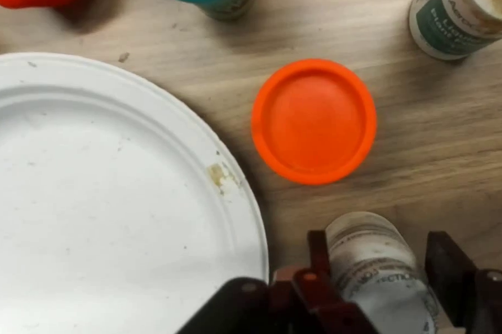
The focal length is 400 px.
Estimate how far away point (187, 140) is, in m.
0.202
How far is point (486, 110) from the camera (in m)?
0.215
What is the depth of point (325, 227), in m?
0.228
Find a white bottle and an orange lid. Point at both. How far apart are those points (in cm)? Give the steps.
White bottle: at (375, 281), depth ≈ 15.1 cm
Orange lid: at (314, 116), depth ≈ 16.6 cm
Offset in the image plane ≈ 6.9 cm
Depth offset = 16.6 − 15.1 = 1.5 cm
Distance = √(offset in the image plane² + depth offset²) = √(6.9² + 1.5²) = 7.1 cm
